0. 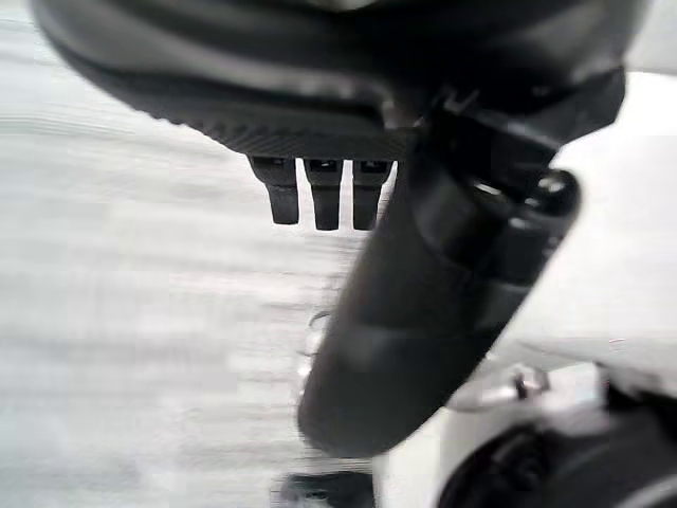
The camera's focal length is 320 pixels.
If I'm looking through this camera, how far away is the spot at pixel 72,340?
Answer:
~54.2 cm
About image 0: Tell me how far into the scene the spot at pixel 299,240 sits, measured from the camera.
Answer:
~58.1 cm
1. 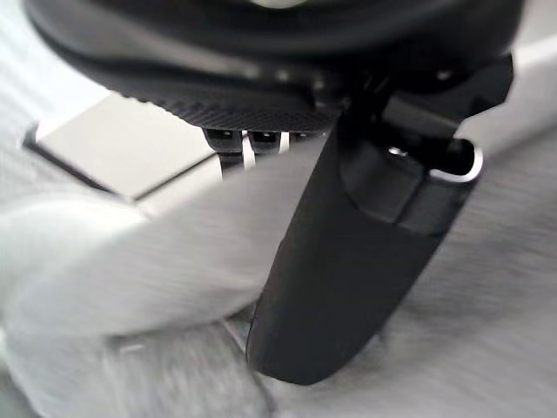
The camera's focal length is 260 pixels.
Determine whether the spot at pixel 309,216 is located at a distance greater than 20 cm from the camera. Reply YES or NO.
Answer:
NO
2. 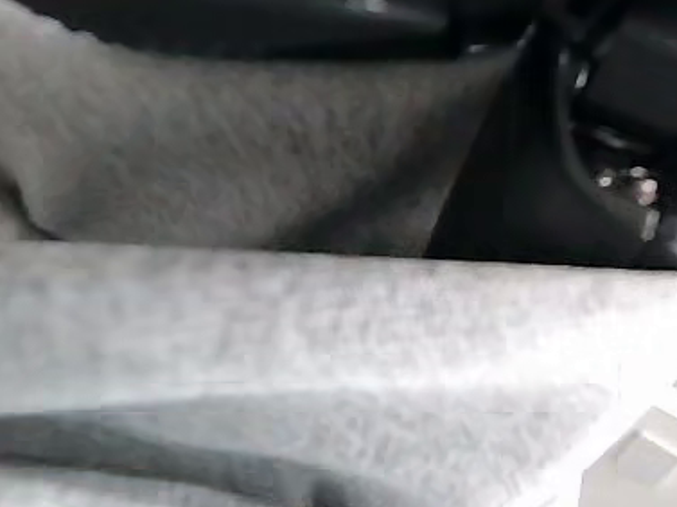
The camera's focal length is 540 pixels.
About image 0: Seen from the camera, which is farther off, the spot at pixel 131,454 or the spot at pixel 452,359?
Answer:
the spot at pixel 131,454
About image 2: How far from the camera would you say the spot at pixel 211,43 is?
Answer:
~6.9 cm
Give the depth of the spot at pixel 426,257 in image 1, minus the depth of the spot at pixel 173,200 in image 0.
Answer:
-50.6 cm
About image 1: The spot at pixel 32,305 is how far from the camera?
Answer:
~13.4 cm
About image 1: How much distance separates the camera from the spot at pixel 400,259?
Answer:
~6.2 cm
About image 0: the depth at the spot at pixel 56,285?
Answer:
~54.3 cm
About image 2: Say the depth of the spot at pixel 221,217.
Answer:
~7.8 cm
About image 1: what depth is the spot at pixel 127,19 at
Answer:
~4.3 cm
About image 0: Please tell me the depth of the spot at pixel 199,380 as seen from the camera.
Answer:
~55.9 cm
